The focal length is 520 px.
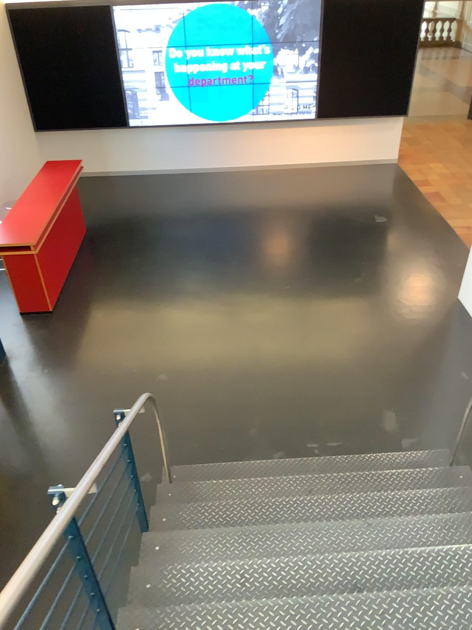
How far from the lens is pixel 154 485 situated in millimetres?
3633

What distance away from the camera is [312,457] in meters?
3.98

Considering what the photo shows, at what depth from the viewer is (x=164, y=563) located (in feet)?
8.59

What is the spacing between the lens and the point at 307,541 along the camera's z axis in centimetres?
279

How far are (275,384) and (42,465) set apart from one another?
6.87 feet

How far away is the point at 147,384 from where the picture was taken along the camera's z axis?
16.0 ft

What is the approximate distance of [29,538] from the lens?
3.54 meters

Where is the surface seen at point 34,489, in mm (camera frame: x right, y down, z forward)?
(-1495, 1352, 3914)

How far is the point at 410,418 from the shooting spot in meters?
4.42

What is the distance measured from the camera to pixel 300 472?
371 centimetres

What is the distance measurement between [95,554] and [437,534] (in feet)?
5.77

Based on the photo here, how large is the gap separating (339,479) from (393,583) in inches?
45.8

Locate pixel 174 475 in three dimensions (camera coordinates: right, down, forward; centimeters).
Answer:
(-44, 121, 381)

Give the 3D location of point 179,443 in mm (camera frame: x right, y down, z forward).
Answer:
(-451, 1094, 4266)

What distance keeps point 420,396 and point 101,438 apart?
2776mm

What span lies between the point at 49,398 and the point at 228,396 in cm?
162

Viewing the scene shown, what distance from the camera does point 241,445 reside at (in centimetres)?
423
